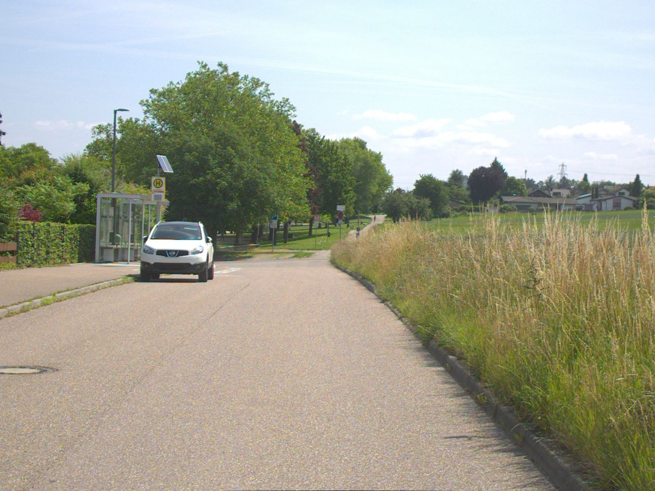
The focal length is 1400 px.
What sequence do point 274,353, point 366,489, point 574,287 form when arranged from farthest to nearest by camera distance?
point 274,353 → point 574,287 → point 366,489

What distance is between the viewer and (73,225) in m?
46.6

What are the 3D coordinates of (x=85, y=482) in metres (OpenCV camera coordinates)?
(-1.41, 1.38, 8.21)

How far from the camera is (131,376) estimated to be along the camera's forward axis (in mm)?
13603

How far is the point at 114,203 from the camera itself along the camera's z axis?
51.2m

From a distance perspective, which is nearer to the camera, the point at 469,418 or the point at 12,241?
the point at 469,418

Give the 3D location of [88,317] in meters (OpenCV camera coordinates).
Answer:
(-3.68, 1.10, 21.60)

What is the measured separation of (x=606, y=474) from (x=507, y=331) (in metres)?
4.47

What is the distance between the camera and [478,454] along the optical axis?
9432 mm

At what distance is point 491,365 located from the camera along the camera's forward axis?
1215 centimetres

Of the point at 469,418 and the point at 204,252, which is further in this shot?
the point at 204,252

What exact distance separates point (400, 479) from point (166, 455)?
1.64 m

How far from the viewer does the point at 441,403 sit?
11.9 metres

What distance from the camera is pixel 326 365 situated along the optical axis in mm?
14848

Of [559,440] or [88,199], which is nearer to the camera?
[559,440]

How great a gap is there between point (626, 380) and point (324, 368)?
24.4ft

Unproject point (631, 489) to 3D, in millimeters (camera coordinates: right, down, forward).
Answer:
(1496, 1196, 6903)

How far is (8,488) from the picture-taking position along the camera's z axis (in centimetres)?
802

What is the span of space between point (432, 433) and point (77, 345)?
25.3 ft

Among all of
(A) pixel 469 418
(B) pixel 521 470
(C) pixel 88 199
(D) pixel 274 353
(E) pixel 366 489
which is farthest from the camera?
(C) pixel 88 199

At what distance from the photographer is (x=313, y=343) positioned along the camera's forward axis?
17.7 metres

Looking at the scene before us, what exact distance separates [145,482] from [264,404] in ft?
11.8

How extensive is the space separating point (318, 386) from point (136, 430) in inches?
120
